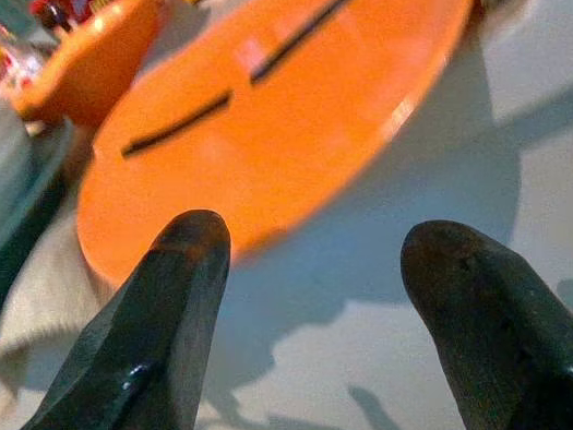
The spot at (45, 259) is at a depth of 21 centimetres.
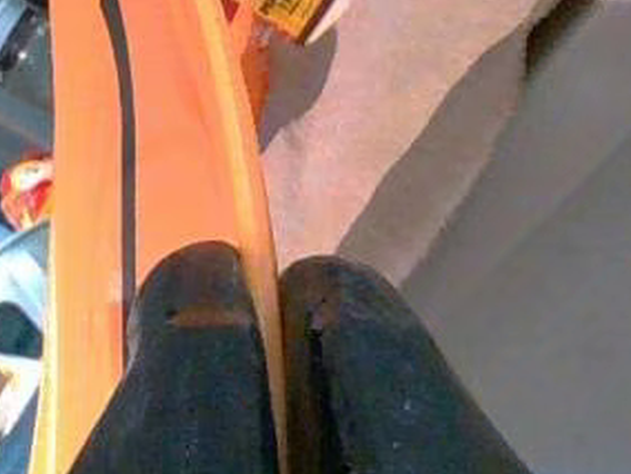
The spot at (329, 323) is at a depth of 8 centimetres.
